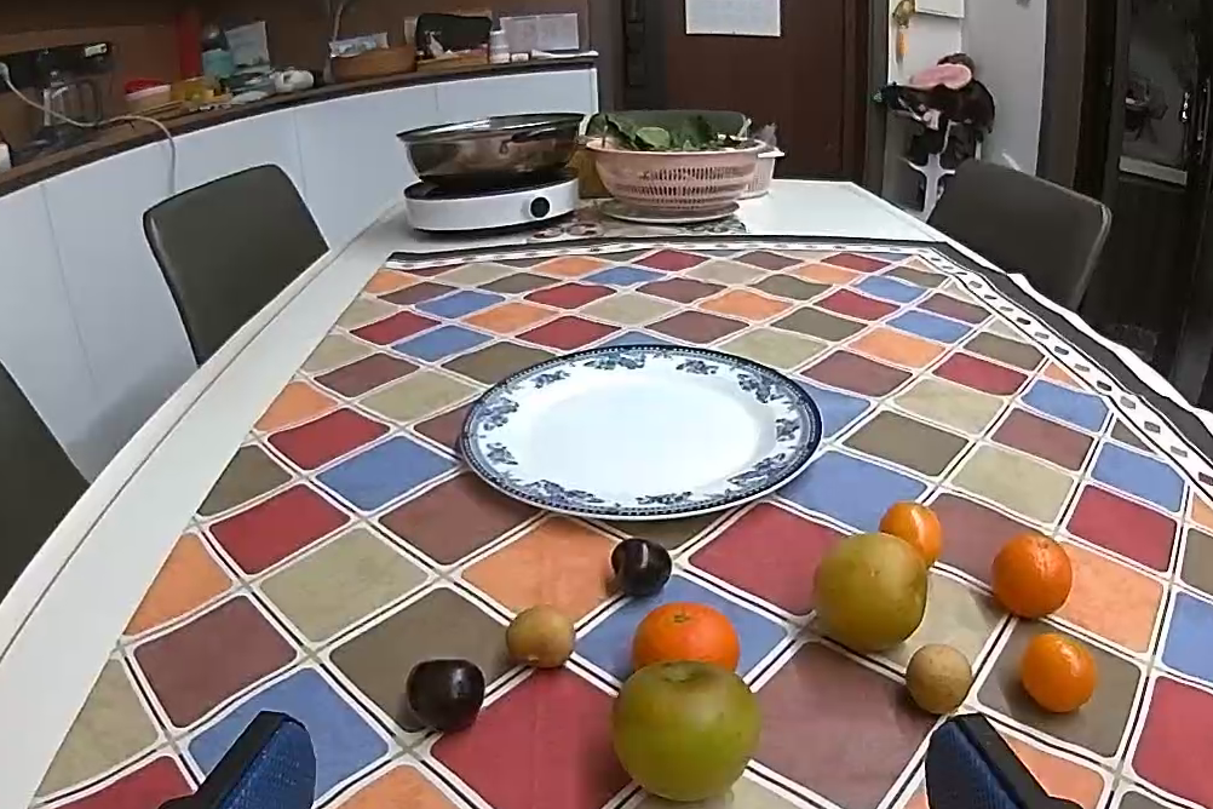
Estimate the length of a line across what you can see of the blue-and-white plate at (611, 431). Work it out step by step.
Real size ≈ 21.6 cm
Edges: (461, 431), (821, 431)
Size in pixels = 821 - 461 = 360 px
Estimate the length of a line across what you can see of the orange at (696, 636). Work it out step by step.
Real size ≈ 3.9 cm
Edges: (635, 635), (738, 637)
Size in pixels = sqrt((738 - 635)^2 + (637 - 635)^2) = 103 px
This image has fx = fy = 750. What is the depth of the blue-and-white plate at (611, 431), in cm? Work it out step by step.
Depth = focal length * real size / size in pixels = 750 * 21.6 / 360 = 45.0 cm
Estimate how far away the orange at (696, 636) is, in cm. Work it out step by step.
Depth = focal length * real size / size in pixels = 750 * 3.9 / 103 = 28.4 cm
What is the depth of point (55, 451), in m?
0.724
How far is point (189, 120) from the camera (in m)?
1.266
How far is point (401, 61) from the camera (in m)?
1.856
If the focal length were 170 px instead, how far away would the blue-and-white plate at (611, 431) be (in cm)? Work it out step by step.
Depth = focal length * real size / size in pixels = 170 * 21.6 / 360 = 10.2 cm
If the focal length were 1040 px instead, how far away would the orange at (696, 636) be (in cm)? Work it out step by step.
Depth = focal length * real size / size in pixels = 1040 * 3.9 / 103 = 39.4 cm
